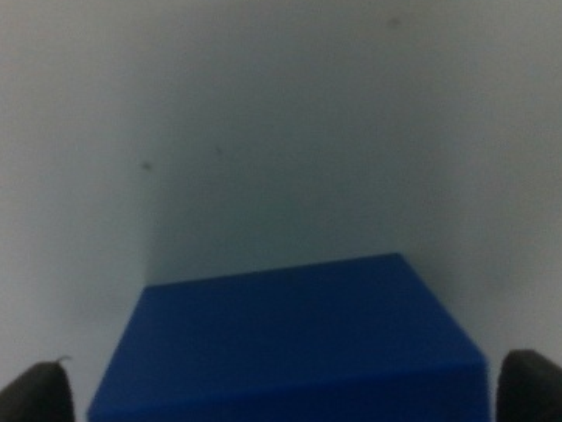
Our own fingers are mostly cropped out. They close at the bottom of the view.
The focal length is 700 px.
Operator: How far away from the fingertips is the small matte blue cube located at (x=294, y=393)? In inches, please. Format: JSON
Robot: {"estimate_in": 0.8}
